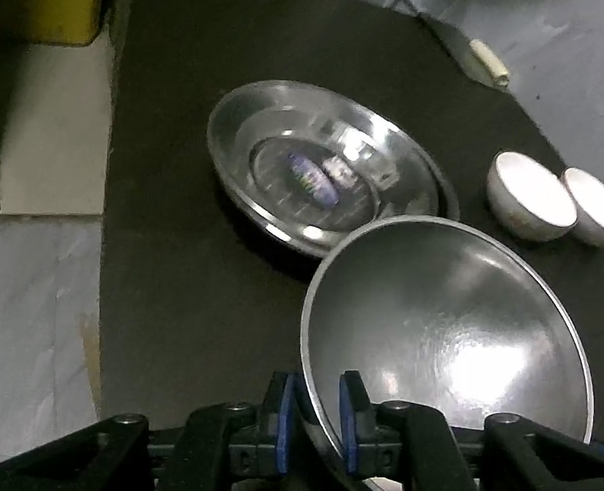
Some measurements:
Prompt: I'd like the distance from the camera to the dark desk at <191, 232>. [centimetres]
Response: 28.4 cm

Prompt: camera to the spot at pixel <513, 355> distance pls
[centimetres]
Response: 20.1 cm

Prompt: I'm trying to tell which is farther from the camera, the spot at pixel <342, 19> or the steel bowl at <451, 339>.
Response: the spot at pixel <342, 19>

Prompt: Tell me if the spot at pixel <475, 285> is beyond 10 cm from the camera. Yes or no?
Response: yes

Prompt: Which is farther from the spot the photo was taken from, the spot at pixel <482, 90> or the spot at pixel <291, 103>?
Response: the spot at pixel <482, 90>

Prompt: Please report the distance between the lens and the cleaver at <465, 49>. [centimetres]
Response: 64.8 cm

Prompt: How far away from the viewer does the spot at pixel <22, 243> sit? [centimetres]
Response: 107.7 cm

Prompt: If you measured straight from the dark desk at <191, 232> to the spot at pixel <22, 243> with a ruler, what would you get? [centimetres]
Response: 100.3 cm

